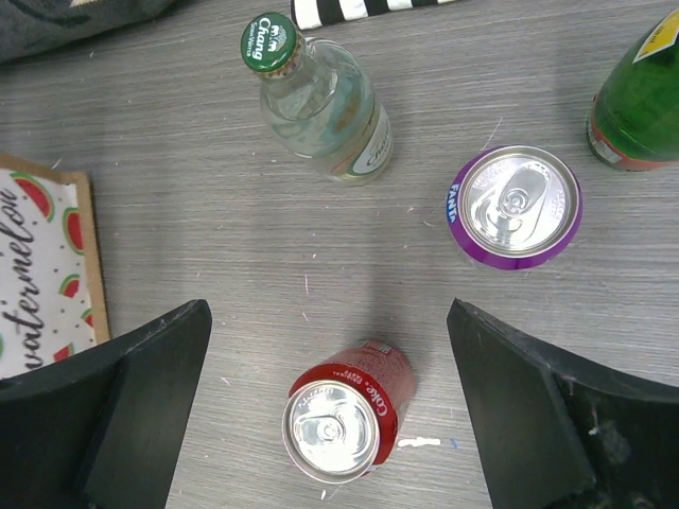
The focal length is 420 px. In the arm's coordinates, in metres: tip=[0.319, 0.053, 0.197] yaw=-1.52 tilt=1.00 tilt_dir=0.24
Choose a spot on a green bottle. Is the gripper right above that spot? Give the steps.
Green bottle: at (637, 95)
Where the gripper would land: (398, 305)
Offset right in the picture ≈ 0.137 m
Offset up in the picture ≈ 0.108 m
Picture right, in the arm's axes = (cos(yaw), sin(yaw)) = (cos(-1.52), sin(-1.52)) = (0.051, -0.999)
Picture up, in the arm's axes = (-sin(yaw), cos(yaw)) = (0.999, 0.051)
Move = offset right × picture right + offset up × picture up = 0.137 × (0.051, -0.999) + 0.108 × (0.999, 0.051) = (0.115, -0.131) m
Goal = tip + move = (0.319, 0.053) + (0.115, -0.131) = (0.434, -0.078) m
Distance to move = √(0.115² + (-0.131)²) = 0.174 m
Lined up (within 0.02 m)? 0.174 ≥ 0.02, so no
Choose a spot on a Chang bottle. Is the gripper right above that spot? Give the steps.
Chang bottle: at (324, 101)
Where the gripper would land: (398, 305)
Offset right in the picture ≈ -0.018 m
Offset up in the picture ≈ 0.105 m
Picture right, in the arm's axes = (cos(yaw), sin(yaw)) = (cos(-1.52), sin(-1.52)) = (0.051, -0.999)
Picture up, in the arm's axes = (-sin(yaw), cos(yaw)) = (0.999, 0.051)
Move = offset right × picture right + offset up × picture up = -0.018 × (0.051, -0.999) + 0.105 × (0.999, 0.051) = (0.104, 0.023) m
Goal = tip + move = (0.319, 0.053) + (0.104, 0.023) = (0.423, 0.076) m
Distance to move = √(0.104² + 0.023²) = 0.107 m
Lined up (within 0.02 m)? 0.107 ≥ 0.02, so no
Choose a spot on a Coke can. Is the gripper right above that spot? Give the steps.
Coke can: at (345, 413)
Where the gripper would land: (398, 305)
Offset right in the picture ≈ -0.012 m
Offset up in the picture ≈ -0.054 m
Picture right, in the arm's axes = (cos(yaw), sin(yaw)) = (cos(-1.52), sin(-1.52)) = (0.051, -0.999)
Picture up, in the arm's axes = (-sin(yaw), cos(yaw)) = (0.999, 0.051)
Move = offset right × picture right + offset up × picture up = -0.012 × (0.051, -0.999) + (-0.054) × (0.999, 0.051) = (-0.055, 0.009) m
Goal = tip + move = (0.319, 0.053) + (-0.055, 0.009) = (0.264, 0.062) m
Distance to move = √((-0.055)² + 0.009²) = 0.056 m
Lined up (within 0.02 m)? 0.056 ≥ 0.02, so no
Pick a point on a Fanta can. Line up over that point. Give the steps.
Fanta can: at (517, 208)
Where the gripper would land: (398, 305)
Offset right in the picture ≈ 0.073 m
Offset up in the picture ≈ 0.047 m
Picture right, in the arm's axes = (cos(yaw), sin(yaw)) = (cos(-1.52), sin(-1.52)) = (0.051, -0.999)
Picture up, in the arm's axes = (-sin(yaw), cos(yaw)) = (0.999, 0.051)
Move = offset right × picture right + offset up × picture up = 0.073 × (0.051, -0.999) + 0.047 × (0.999, 0.051) = (0.051, -0.071) m
Goal = tip + move = (0.319, 0.053) + (0.051, -0.071) = (0.370, -0.018) m
Distance to move = √(0.051² + (-0.071)²) = 0.087 m
Lined up before the move (within 0.02 m)? 0.087 ≥ 0.02, so no
